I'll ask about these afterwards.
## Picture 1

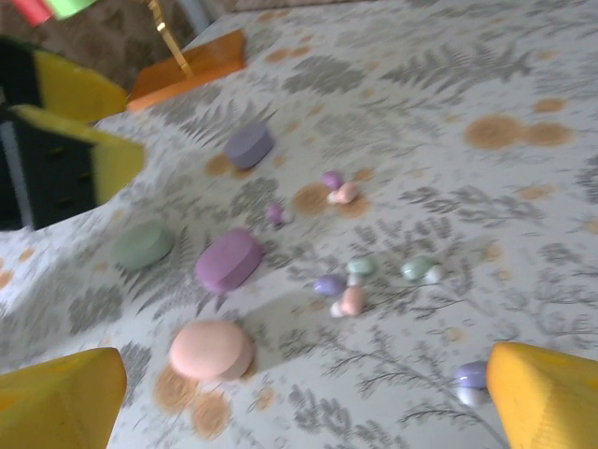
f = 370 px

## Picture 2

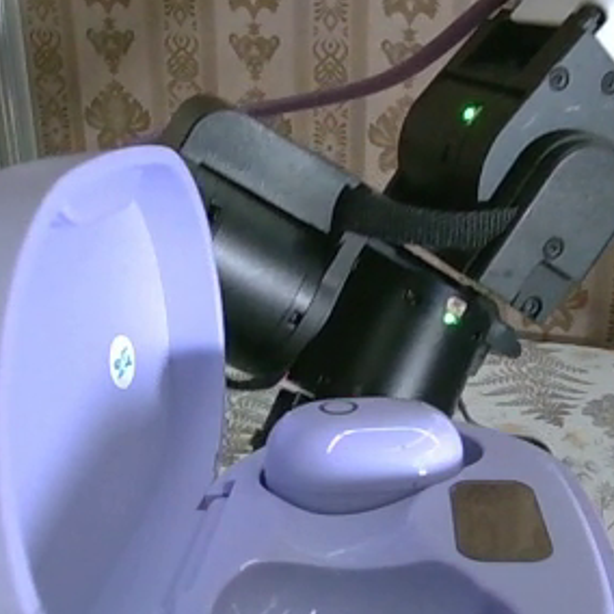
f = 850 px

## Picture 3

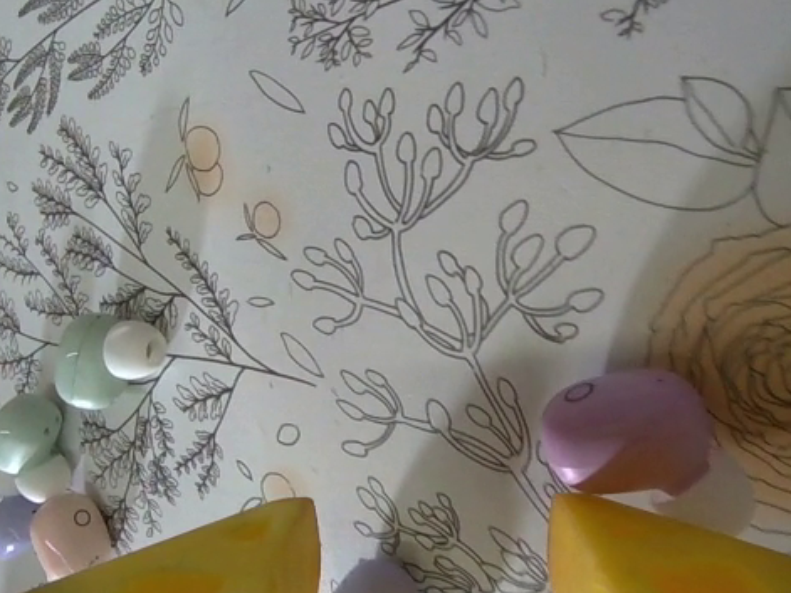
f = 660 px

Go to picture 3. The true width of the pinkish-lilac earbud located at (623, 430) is 0.016 m.
